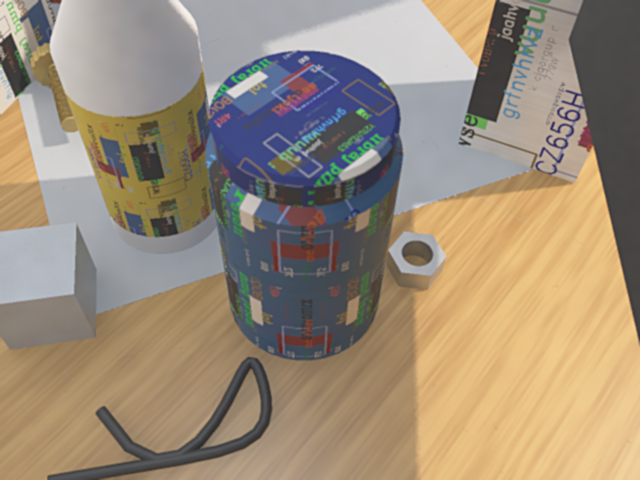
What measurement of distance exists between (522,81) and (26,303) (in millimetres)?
267

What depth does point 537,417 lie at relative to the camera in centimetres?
31.7

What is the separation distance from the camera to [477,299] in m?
0.354

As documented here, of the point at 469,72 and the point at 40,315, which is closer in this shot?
the point at 40,315

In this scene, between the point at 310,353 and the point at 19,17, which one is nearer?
the point at 310,353

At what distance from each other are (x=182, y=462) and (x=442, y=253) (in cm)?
16.0

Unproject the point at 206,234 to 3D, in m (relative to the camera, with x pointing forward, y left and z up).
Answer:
(0.371, 0.061, 0.003)

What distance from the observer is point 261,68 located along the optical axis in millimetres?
259

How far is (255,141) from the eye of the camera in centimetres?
23.7

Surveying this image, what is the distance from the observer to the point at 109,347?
334mm

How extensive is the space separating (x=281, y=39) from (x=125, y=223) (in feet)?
0.627

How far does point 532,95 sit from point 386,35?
0.470 ft

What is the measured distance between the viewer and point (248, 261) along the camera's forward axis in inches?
10.65

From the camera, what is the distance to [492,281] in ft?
1.184

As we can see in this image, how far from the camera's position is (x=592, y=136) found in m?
0.291

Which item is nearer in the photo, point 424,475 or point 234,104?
point 234,104

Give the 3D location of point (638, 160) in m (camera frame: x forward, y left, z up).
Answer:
(0.245, -0.112, 0.028)
